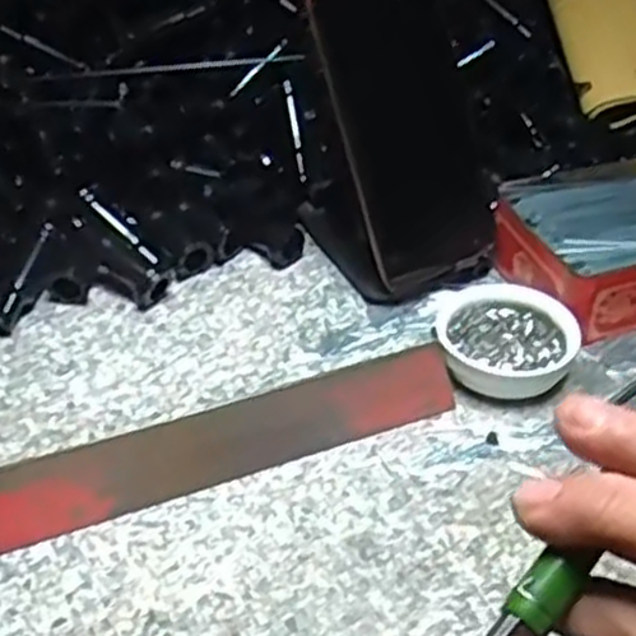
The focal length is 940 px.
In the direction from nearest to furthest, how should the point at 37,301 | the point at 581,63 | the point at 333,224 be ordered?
the point at 37,301 → the point at 333,224 → the point at 581,63

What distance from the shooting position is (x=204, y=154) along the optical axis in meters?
0.60

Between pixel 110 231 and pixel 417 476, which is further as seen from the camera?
pixel 110 231

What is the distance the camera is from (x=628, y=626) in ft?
0.69

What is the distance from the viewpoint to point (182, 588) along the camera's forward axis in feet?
1.29

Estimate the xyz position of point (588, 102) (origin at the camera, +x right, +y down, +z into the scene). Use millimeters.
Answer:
(198, -157, 688)

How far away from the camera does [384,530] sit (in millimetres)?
419

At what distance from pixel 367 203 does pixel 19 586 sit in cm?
26.5

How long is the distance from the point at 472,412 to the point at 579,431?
255mm

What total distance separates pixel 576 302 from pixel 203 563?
24.0 centimetres

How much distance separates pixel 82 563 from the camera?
404mm

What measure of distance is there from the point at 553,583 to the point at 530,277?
342 millimetres

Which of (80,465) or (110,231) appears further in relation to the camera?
(110,231)

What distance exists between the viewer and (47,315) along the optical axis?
21.22 inches

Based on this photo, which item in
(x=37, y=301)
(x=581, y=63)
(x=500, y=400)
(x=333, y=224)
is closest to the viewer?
(x=500, y=400)

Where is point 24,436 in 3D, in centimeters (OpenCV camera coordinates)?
(-14.4, 5.8, 46.4)

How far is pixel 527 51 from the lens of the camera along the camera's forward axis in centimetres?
72.4

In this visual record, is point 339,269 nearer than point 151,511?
No

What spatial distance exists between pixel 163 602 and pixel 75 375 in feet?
0.51

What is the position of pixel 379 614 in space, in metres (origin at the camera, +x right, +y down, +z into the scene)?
(0.025, 0.123, 0.384)

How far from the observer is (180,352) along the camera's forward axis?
51.4cm

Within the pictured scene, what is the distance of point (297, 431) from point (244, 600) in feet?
0.31

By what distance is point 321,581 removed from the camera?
1.302 feet
